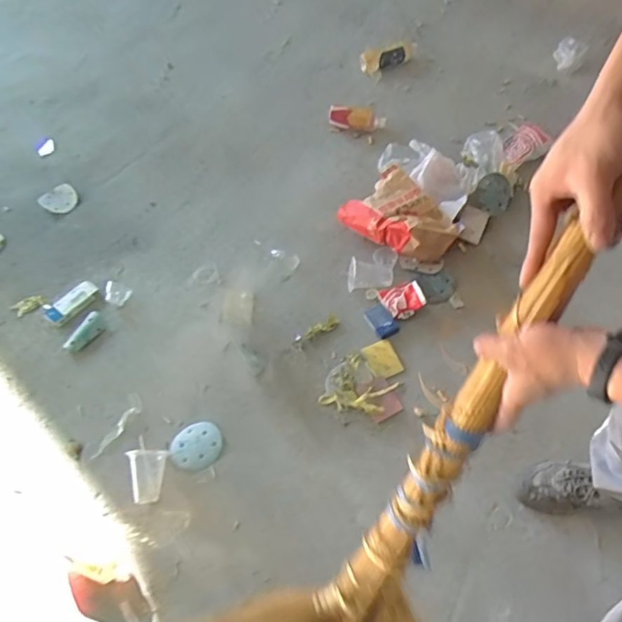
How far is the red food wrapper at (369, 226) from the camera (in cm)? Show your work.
Edge pixels: (339, 207), (410, 241)
Real size ≈ 21.7 cm
Size in the image = sqrt((410 - 339)^2 + (241 - 207)^2) = 79 px
Focal length ≈ 510 px
Distance from the camera = focal length * real size / size in the image = 510 * 21.7 / 79 = 140.1 cm
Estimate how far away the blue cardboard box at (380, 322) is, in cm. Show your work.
Edge pixels: (369, 307), (393, 336)
Real size ≈ 9.5 cm
Size in the image = sqrt((393 - 369)^2 + (336 - 307)^2) = 38 px
Distance from the camera = focal length * real size / size in the image = 510 * 9.5 / 38 = 127.5 cm
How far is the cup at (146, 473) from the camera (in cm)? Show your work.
Edge pixels: (146, 449), (146, 505)
Real size ≈ 12.2 cm
Size in the image = 505 - 449 = 56 px
Distance from the camera = focal length * real size / size in the image = 510 * 12.2 / 56 = 111.1 cm
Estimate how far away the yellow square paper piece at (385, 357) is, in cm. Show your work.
Edge pixels: (373, 343), (392, 377)
Real size ≈ 9.8 cm
Size in the image = sqrt((392 - 373)^2 + (377 - 343)^2) = 39 px
Distance from the camera = focal length * real size / size in the image = 510 * 9.8 / 39 = 128.2 cm
